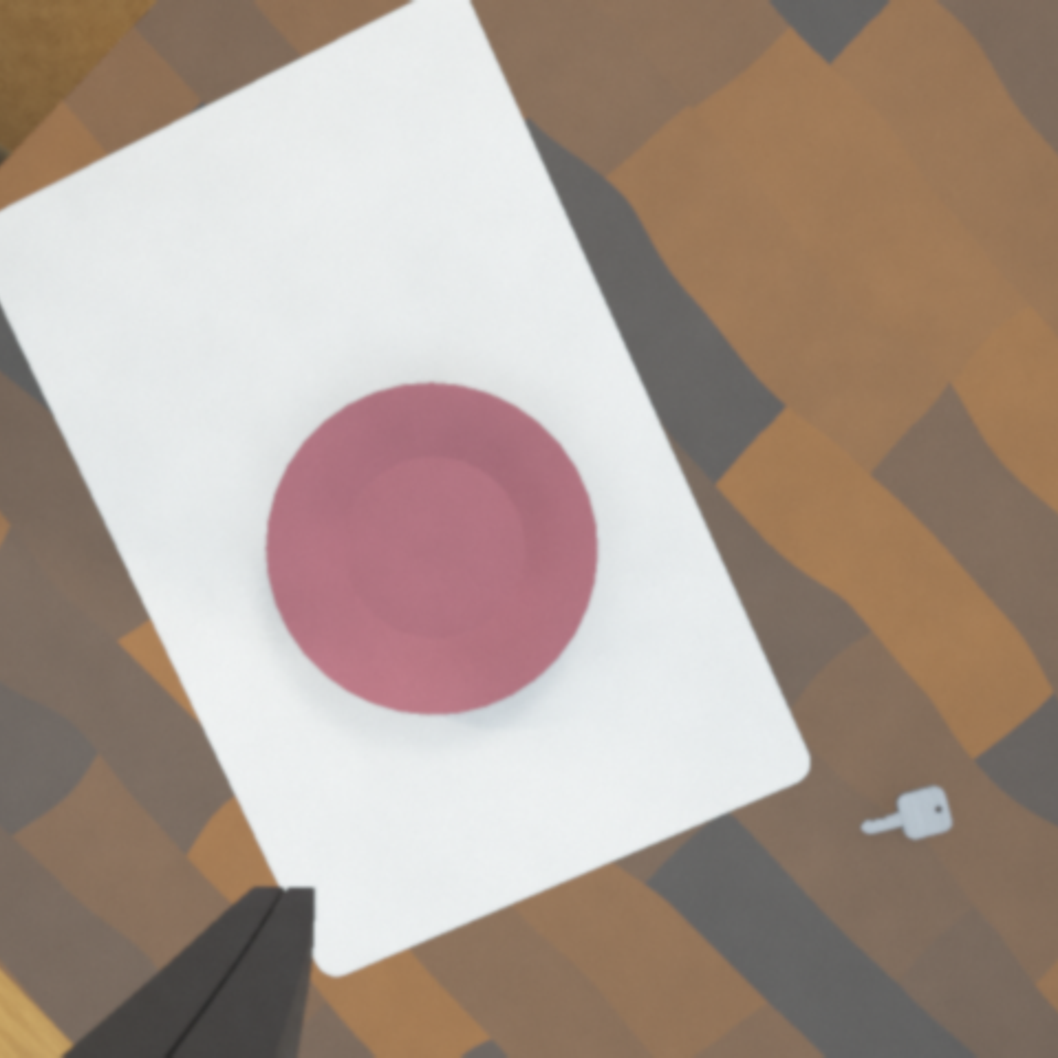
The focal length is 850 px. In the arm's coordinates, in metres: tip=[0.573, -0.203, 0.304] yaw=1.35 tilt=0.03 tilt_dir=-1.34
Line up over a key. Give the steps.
Key: pixel (915, 814)
Where the gripper would land: (446, 614)
Gap right in the picture ≈ 0.239 m
Gap up in the picture ≈ -0.099 m
Picture right, in the arm's axes = (cos(yaw), sin(yaw)) = (cos(1.35), sin(1.35)) = (0.219, 0.976)
Picture up, in the arm's axes = (-sin(yaw), cos(yaw)) = (-0.976, 0.219)
Move = gap right × picture right + gap up × picture up = 0.239 × (0.219, 0.976) + (-0.099) × (-0.976, 0.219) = (0.149, 0.212) m
Goal = tip + move = (0.573, -0.203) + (0.149, 0.212) = (0.722, 0.009) m
Length of the move = √(0.149² + 0.212²) = 0.259 m
Lined up already (within 0.02 m)? 0.259 ≥ 0.02, so no
